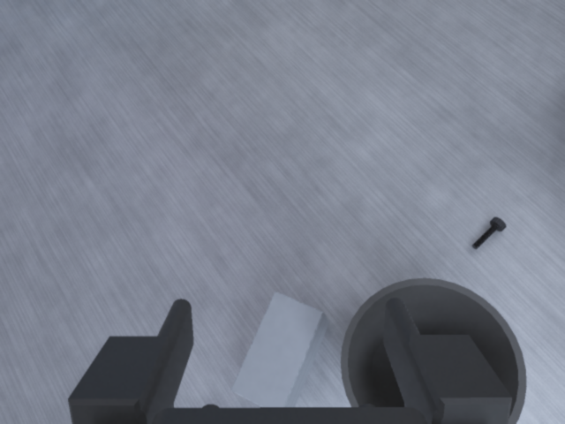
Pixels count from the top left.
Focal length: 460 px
Identify the one closer to the camera: the block at [281, 353] or the bolt at [494, 226].
The block.

Identify the one closer to the camera: the cup at [430, 317] or the surface at [48, 3].
The cup at [430, 317].

how far away is the surface at [493, 102] from the camera in this shot
Give it in mm.
331 millimeters.

the depth at the surface at [408, 234], in mm?
308 millimeters.

Give me the depth of the surface at [3, 207]. Give it in mm.
369 millimeters.

